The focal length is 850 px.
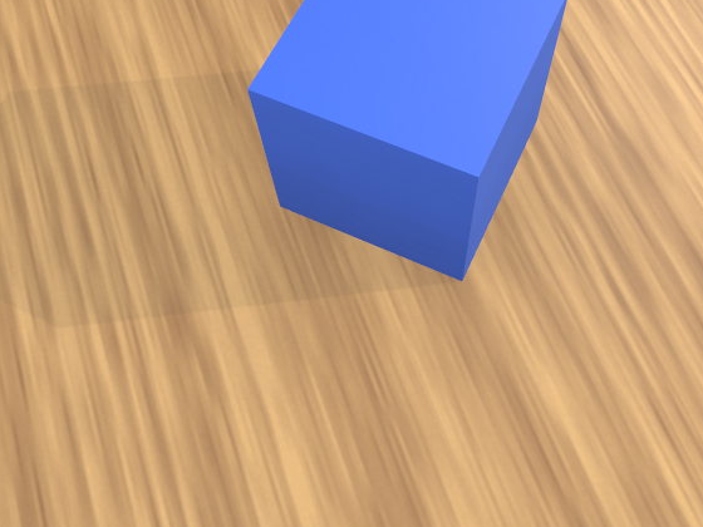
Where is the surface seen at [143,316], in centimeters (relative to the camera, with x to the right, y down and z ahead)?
(-3.6, 0.9, 14.9)

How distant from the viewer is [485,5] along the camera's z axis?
128 millimetres

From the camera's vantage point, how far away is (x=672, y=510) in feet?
0.43

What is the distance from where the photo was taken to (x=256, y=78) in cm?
12.4

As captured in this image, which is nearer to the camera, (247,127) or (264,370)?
(264,370)

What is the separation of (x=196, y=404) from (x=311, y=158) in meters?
0.04

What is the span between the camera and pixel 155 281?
15.2 centimetres

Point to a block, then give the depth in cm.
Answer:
[407,98], 12.1 cm

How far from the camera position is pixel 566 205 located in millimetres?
153

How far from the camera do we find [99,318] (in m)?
0.15

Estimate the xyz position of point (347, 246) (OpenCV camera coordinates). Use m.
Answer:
(-0.001, -0.003, 0.152)

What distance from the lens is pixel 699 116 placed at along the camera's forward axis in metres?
0.16

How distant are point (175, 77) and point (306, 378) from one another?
0.226 ft

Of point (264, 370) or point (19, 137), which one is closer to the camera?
point (264, 370)

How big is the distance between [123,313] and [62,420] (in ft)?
0.07

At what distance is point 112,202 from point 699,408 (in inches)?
4.28

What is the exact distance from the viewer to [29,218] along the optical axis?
0.520 ft
